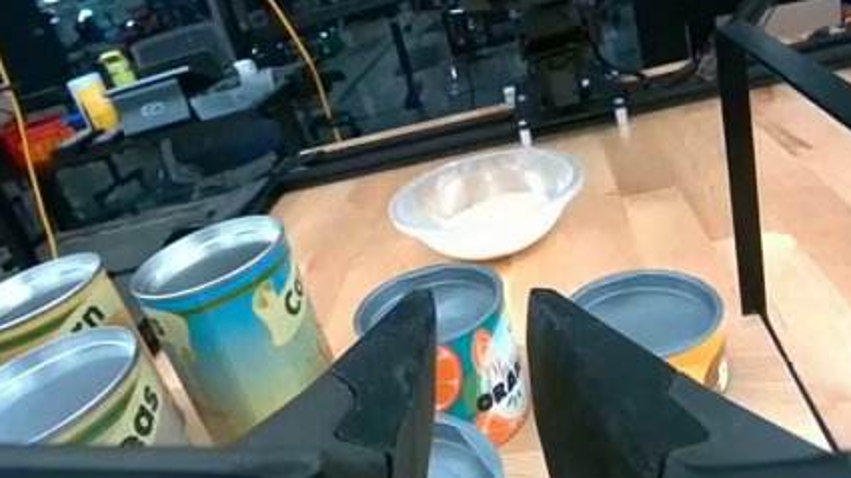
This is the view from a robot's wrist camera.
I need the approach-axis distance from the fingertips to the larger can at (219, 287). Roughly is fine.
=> 14cm
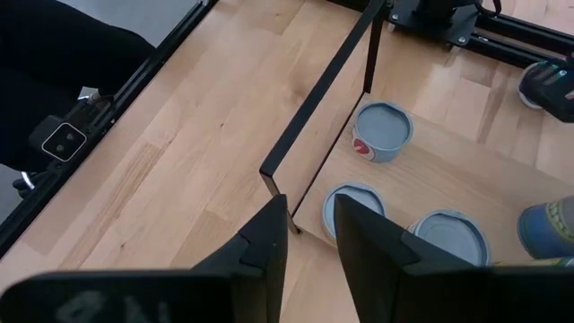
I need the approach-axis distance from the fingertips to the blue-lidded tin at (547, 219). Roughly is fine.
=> 14cm
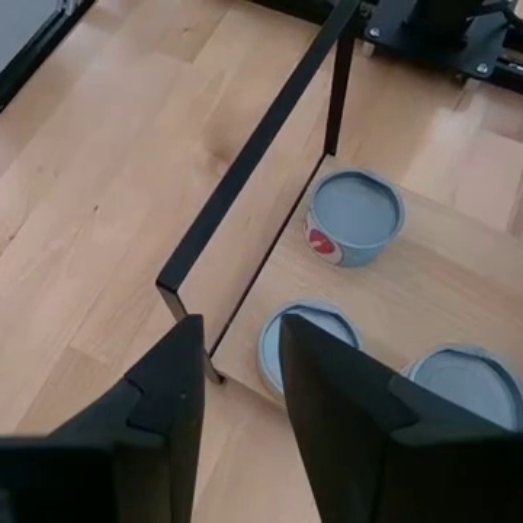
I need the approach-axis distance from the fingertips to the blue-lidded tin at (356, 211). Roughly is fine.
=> 23cm
